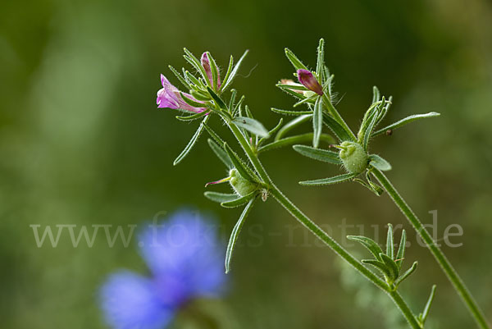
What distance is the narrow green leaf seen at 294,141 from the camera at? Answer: Roughly 21.1 cm.
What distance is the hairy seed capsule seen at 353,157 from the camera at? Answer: Roughly 19.0 cm.
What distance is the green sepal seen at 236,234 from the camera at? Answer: Roughly 19.4 cm.
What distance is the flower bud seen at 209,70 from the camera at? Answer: Roughly 20.1 cm.
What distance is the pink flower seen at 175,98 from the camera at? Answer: Roughly 19.8 cm.
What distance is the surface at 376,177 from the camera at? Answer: Roughly 19.8 cm.
